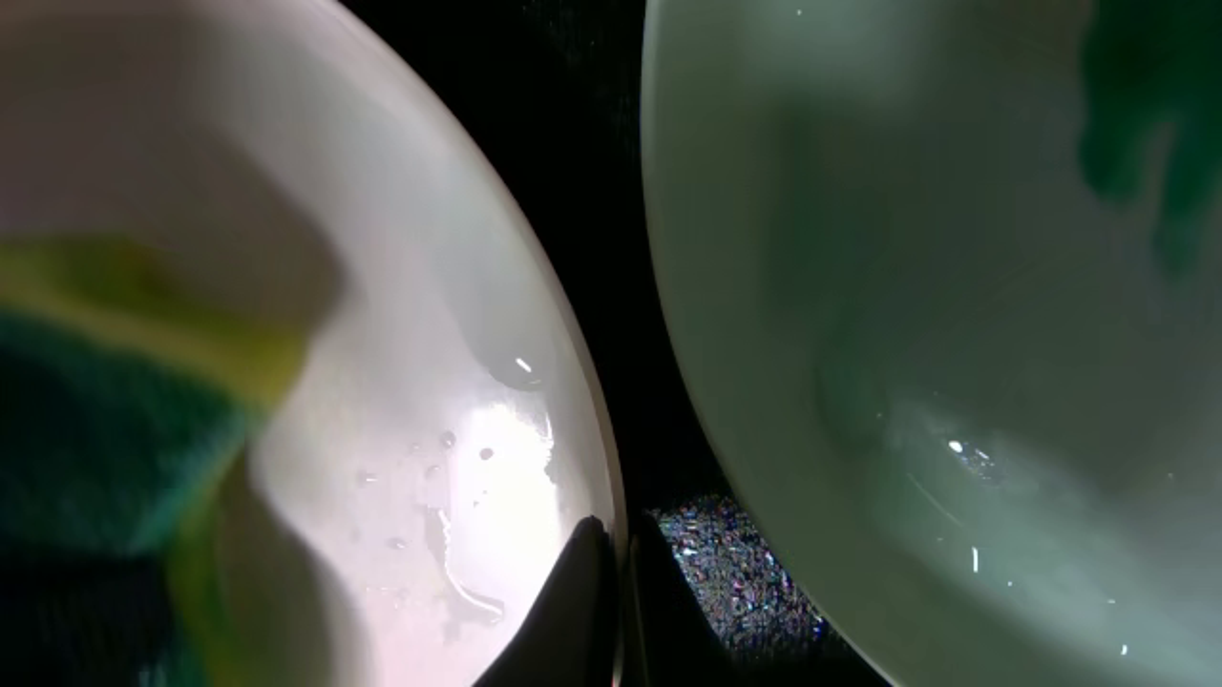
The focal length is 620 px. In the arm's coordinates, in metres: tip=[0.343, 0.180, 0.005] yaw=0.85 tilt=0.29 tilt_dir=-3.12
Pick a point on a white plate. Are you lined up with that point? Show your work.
White plate: pixel (442, 384)
Spot straight below the gripper: (612, 546)
Error right in the image ≈ -0.029 m
Error up in the image ≈ 0.025 m
Image right, in the arm's axes = (cos(yaw), sin(yaw)) = (cos(0.85), sin(0.85)) = (0.660, 0.751)
Image up, in the arm's axes = (-sin(yaw), cos(yaw)) = (-0.751, 0.660)
Move = error right · image right + error up · image up = -0.029 · (0.660, 0.751) + 0.025 · (-0.751, 0.660) = (-0.038, -0.005) m
Target = tip + move = (0.343, 0.180) + (-0.038, -0.005) = (0.305, 0.175) m
Distance to move = √((-0.038)² + (-0.005)²) = 0.038 m
Lined up (within 0.02 m)? 0.038 ≥ 0.02, so no
